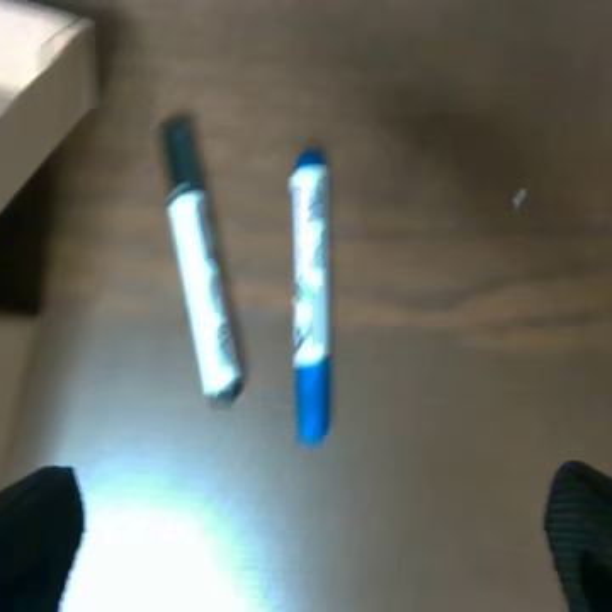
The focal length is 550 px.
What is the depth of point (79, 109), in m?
0.255
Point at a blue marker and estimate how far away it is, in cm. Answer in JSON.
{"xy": [310, 172], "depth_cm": 26.8}
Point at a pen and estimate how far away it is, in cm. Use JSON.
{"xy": [189, 215], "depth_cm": 26.5}
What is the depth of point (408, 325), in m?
0.281
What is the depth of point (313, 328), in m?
0.265
